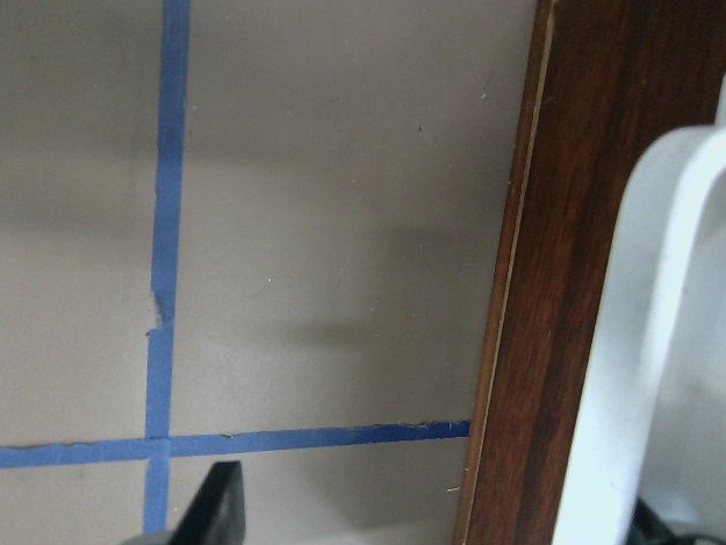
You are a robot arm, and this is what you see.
Q: Distance of the spot at pixel x=676, y=93 from the lens?
A: 0.183 m
Q: When you look at this picture and think about how far things are from the camera, which would you say is nearer, the spot at pixel x=655, y=525 or the spot at pixel x=527, y=327?
A: The spot at pixel x=655, y=525
Q: How do the spot at pixel x=673, y=499 and the spot at pixel x=503, y=54 compare, which is closer to the camera?
A: The spot at pixel x=673, y=499
Q: Please report the distance between the lens and the spot at pixel x=483, y=277.
A: 0.279 m
Q: how far is the spot at pixel x=63, y=355 from the spot at pixel x=673, y=499 in real life
A: 0.229 m
Q: Distance between the spot at pixel x=483, y=277 and the spot at pixel x=503, y=54 please
A: 0.110 m
Q: Between the spot at pixel x=655, y=525 and the spot at pixel x=527, y=327, what's the distance?
A: 0.145 m
Q: Estimate the camera's range to the spot at pixel x=63, y=355.
A: 0.218 m
